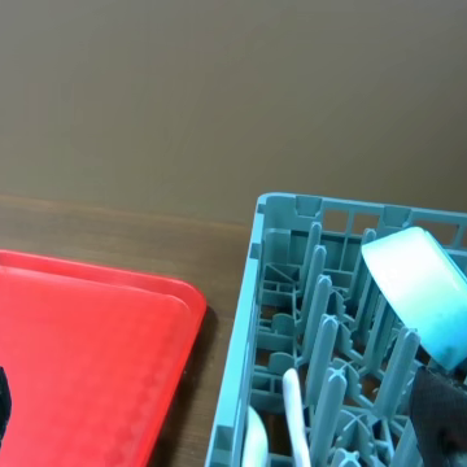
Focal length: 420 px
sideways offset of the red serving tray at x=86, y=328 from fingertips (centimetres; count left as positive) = 12.0
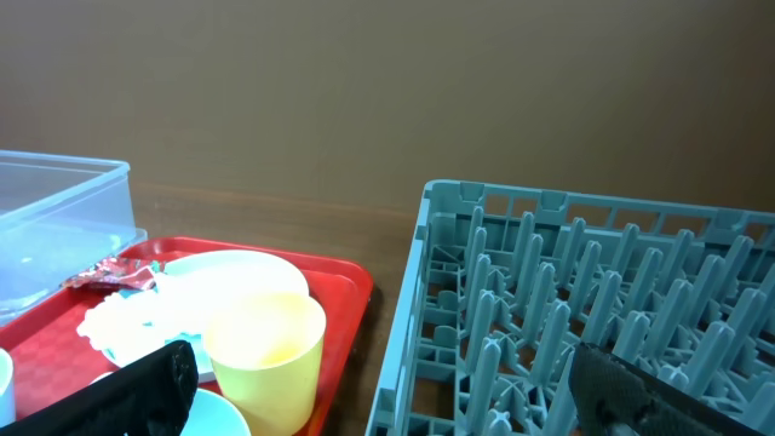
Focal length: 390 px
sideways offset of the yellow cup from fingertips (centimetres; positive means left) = 9.1
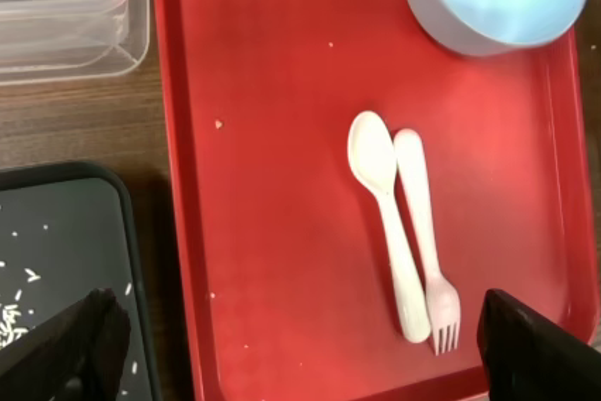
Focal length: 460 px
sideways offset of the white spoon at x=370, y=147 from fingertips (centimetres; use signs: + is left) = -4.3
